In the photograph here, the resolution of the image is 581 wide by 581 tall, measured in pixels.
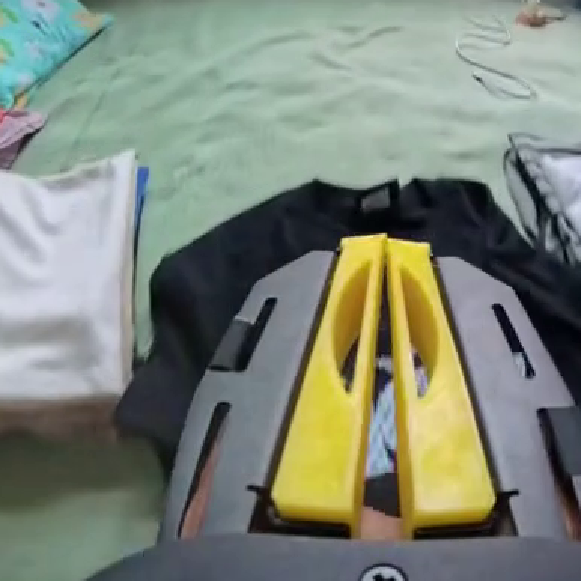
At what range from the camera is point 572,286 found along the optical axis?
0.43 metres

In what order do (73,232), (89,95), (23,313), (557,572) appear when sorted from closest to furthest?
(557,572) → (23,313) → (73,232) → (89,95)

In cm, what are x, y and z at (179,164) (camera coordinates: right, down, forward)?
(-18.6, -20.0, 67.2)

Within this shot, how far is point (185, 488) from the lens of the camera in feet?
0.23

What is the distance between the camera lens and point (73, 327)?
405 mm

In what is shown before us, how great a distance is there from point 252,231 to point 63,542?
1.391 ft

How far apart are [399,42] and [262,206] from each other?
2.507ft

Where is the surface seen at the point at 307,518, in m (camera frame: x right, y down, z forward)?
(0.001, 0.038, 0.065)

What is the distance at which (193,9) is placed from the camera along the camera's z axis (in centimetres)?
117.3

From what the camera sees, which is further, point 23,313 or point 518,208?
point 518,208

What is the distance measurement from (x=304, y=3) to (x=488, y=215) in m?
1.07

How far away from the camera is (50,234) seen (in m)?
0.50

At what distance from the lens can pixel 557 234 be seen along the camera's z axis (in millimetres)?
500

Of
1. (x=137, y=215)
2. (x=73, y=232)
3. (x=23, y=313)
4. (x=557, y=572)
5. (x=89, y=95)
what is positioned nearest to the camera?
(x=557, y=572)

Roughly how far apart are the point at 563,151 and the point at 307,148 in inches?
16.91

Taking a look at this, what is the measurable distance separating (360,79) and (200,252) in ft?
1.86

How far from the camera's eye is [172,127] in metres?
0.75

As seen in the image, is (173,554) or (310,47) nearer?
(173,554)

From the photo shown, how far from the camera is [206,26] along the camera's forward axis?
1.07 meters

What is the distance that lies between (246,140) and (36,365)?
47.8cm

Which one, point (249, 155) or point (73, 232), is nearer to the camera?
point (73, 232)

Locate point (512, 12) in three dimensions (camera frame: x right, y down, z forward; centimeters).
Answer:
(76.9, -103.4, 119.6)

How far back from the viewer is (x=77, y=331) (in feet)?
1.32
